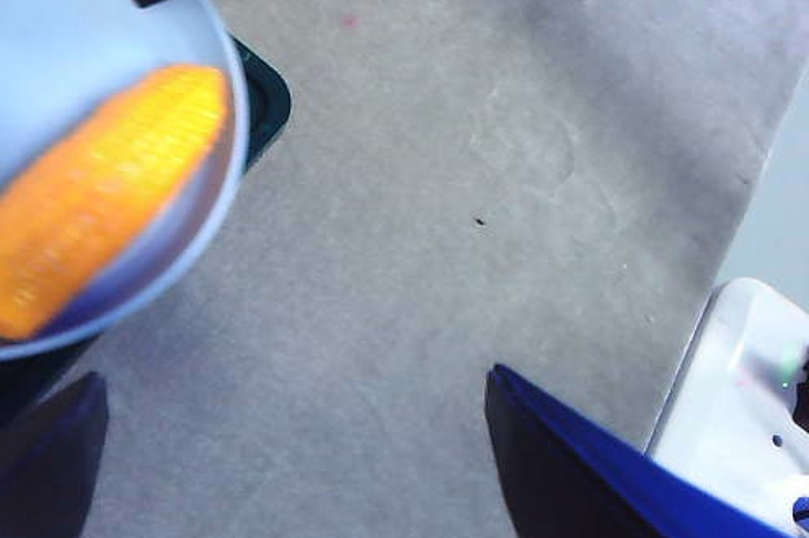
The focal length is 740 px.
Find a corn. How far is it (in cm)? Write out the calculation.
Pixel: (67, 217)
Edge pixels: (47, 151), (129, 241)
Apparent span = √((129 - 47)² + (241 - 151)²) = 122 px
Actual span ≈ 4.7 cm
Depth = focal length · actual span / apparent span = 740 · 4.7 / 122 = 28.5 cm
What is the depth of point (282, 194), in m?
0.369
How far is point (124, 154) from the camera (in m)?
0.291
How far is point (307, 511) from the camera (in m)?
0.316
